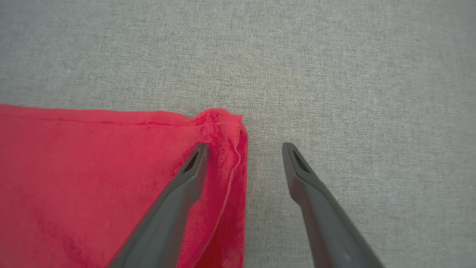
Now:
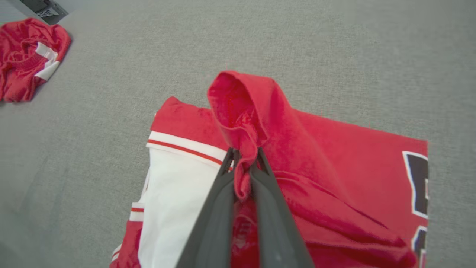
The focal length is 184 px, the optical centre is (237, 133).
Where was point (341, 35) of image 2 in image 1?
[121, 22]
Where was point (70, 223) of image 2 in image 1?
out of view
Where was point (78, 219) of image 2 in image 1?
out of view
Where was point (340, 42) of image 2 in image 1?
[116, 35]
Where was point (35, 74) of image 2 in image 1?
out of view
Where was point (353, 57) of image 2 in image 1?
[130, 65]
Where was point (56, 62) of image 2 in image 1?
out of view
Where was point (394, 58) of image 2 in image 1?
[192, 64]
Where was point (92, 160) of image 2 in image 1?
out of view
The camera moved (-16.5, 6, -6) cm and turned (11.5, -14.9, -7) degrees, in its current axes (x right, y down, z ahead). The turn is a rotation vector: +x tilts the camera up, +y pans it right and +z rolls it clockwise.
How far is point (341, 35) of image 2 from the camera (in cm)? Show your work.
Match in image 1: (121, 22)
Lens distortion: small
Corrected for the turn = (121, 22) rotated by (-11.5, 14.9, 7) degrees = (196, 68)
Disparity in x = 196 - 341 = -145 px
Pixels from centre = 196 - 237 = -41 px
Depth = (focal length · move right - pixels from centre · move ahead) / disparity = (184 · (-16.5) - (-41) · (-6)) / (-145) = (-3036 - 246) / (-145) = -3282 / (-145) = 22.6 cm
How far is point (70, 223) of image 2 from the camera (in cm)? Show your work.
Match in image 1: out of view, so can't triangulate
Depth ≈ 21.5 cm
